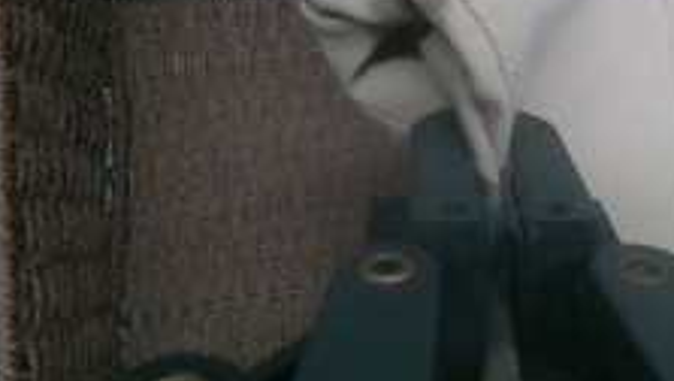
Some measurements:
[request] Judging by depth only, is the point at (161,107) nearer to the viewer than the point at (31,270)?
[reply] Nope.
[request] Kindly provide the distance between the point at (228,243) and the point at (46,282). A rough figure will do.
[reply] 4 in.
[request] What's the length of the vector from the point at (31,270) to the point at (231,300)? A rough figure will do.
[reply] 5 in.
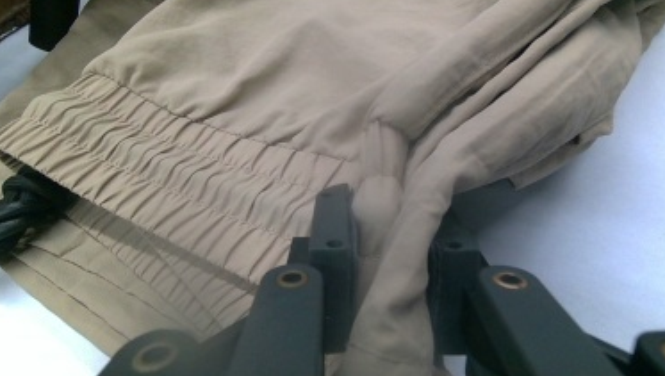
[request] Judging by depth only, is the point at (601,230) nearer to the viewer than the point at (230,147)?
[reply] Yep.
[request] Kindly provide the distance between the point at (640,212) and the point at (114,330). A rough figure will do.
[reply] 7 in.
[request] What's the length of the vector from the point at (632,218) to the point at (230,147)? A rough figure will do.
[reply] 6 in.
